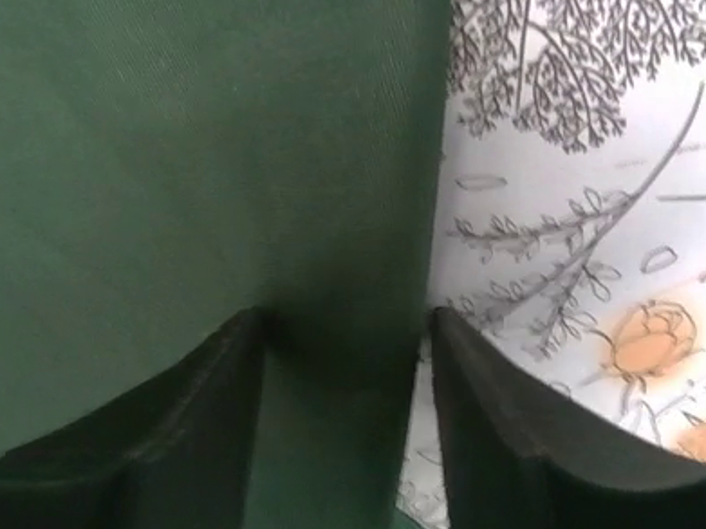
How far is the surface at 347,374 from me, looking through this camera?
0.155 metres
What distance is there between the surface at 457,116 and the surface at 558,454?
0.070 metres
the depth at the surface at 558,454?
0.076 metres
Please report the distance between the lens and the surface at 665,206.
0.133 metres
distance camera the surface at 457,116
0.128 metres
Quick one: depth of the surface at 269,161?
0.132 metres
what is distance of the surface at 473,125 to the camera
0.128 metres
